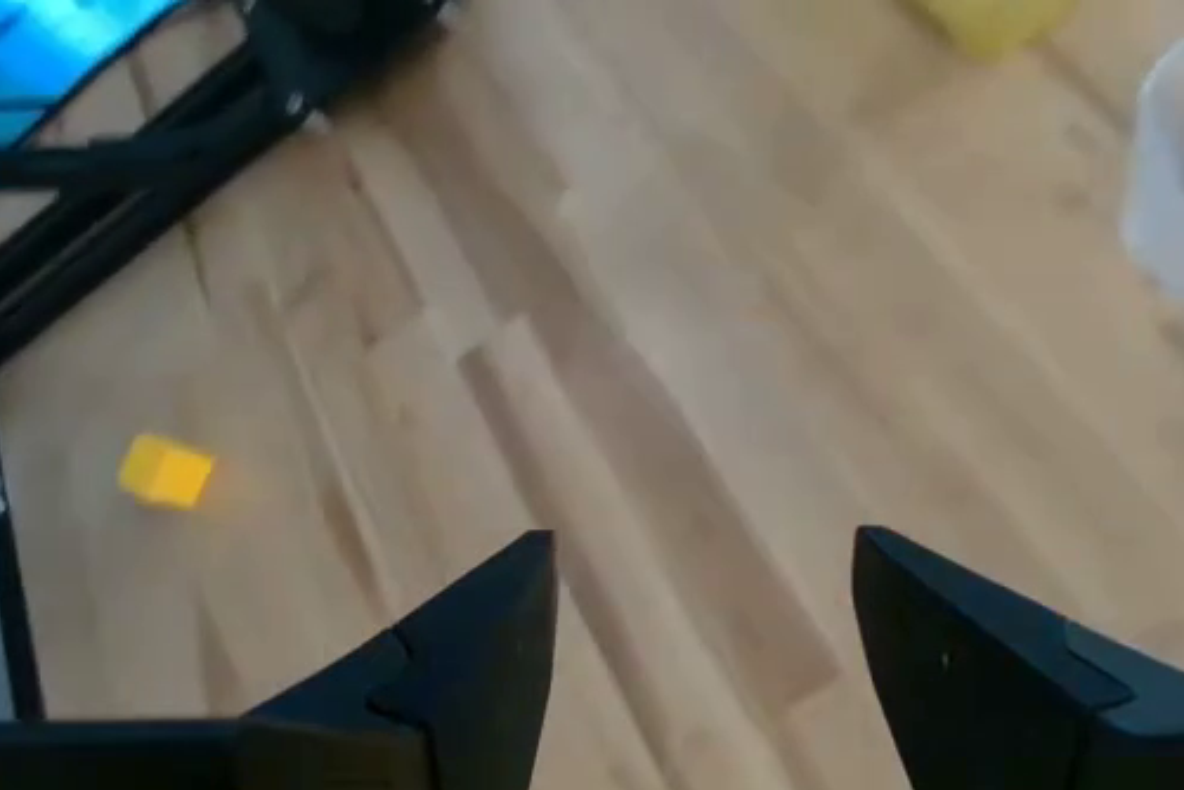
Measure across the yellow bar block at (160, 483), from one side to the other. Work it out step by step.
Actual size ≈ 3.6 cm
Opposite edges: (152, 506), (175, 444)
Apparent size = √((175 − 152)² + (506 − 444)²) = 66 px
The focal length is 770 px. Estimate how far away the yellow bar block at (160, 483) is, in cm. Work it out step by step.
Distance from the camera = focal length × actual size / apparent size = 770 × 3.6 / 66 = 42.0 cm
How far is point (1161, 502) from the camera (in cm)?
28.6
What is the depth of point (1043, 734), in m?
0.06
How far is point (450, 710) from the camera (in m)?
0.07
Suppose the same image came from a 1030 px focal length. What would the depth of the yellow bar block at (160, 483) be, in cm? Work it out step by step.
Distance from the camera = focal length × actual size / apparent size = 1030 × 3.6 / 66 = 56.2 cm
